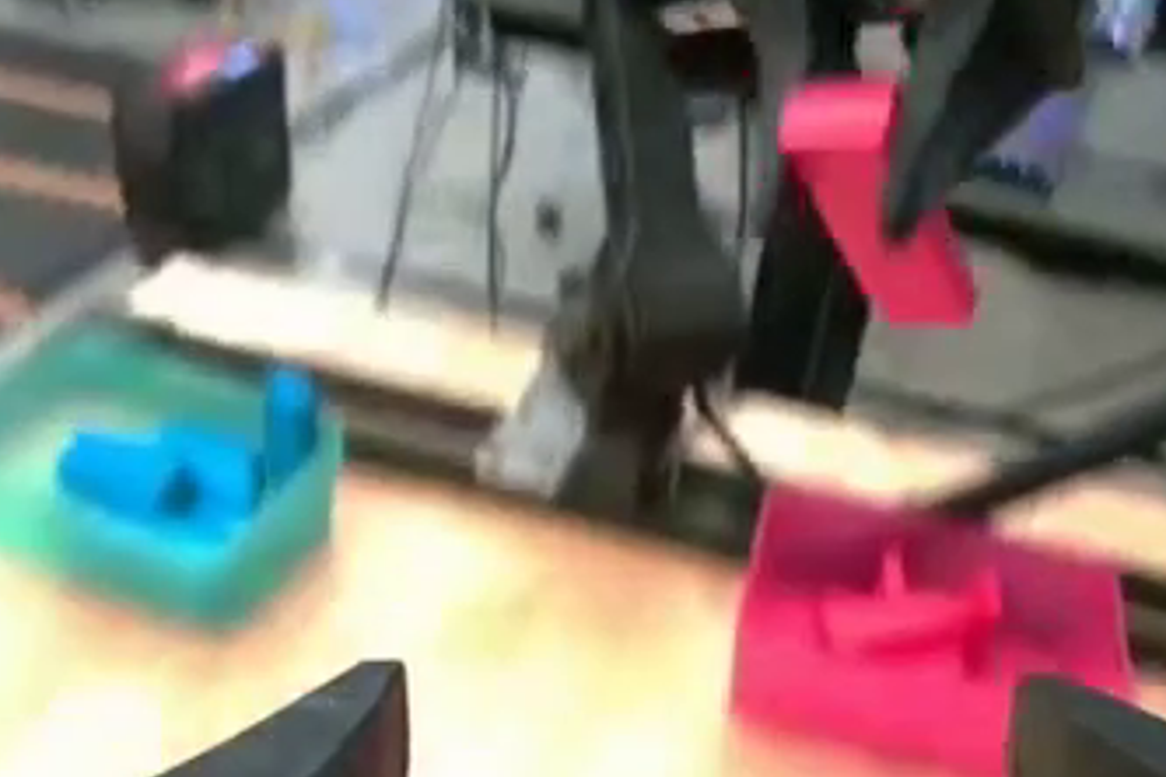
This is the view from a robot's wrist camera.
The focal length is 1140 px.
Which one's further back, the red tray located at [884, 673] or the narrow red block located at [915, 281]?
1) the narrow red block
2) the red tray
2
How long would the red tray located at [884, 673] be if I held it up to a ruler?
1) 617 millimetres
2) 105 millimetres
3) 342 millimetres
4) 190 millimetres
4
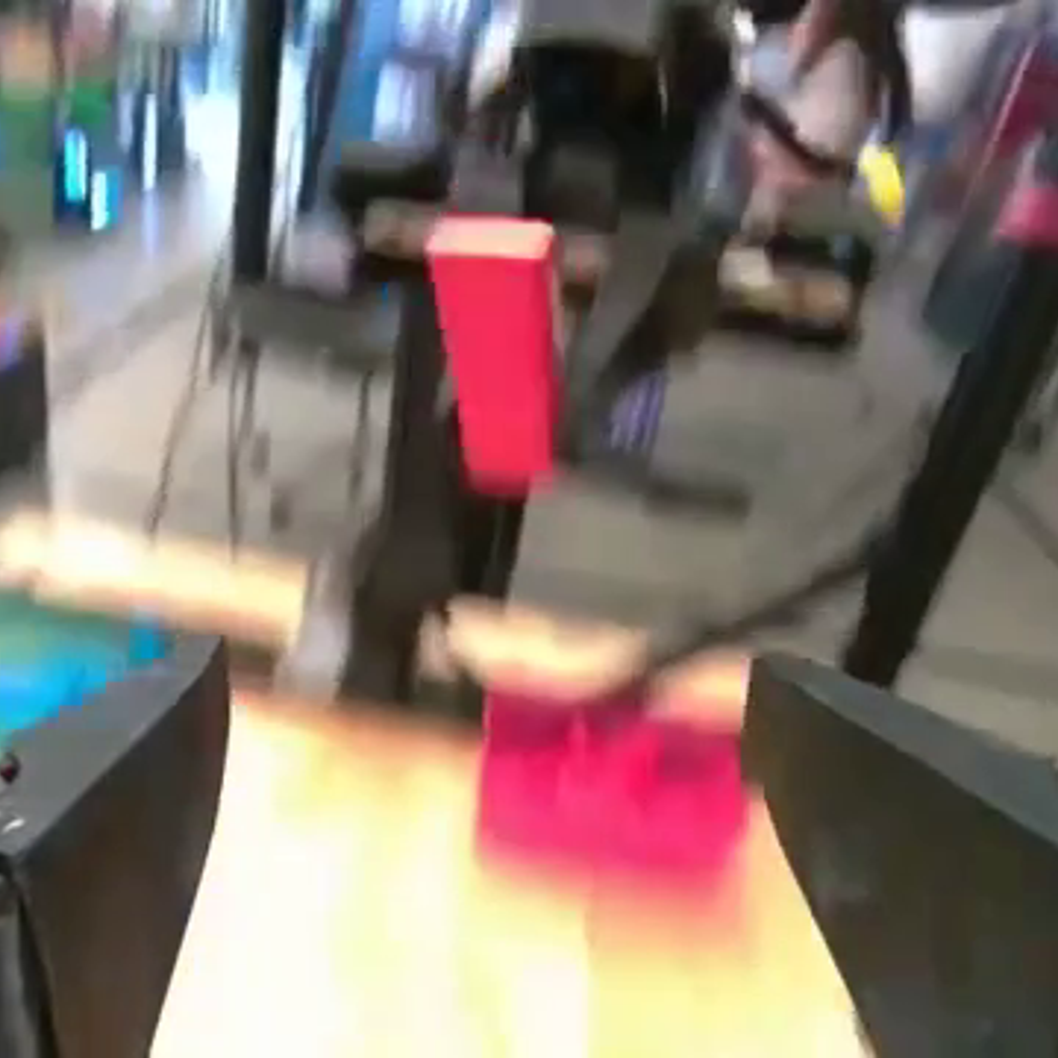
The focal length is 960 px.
How long would the narrow red block located at [609, 783] be if I held it up to a ruler?
1) 187 millimetres
2) 103 millimetres
3) 622 millimetres
4) 341 millimetres
1
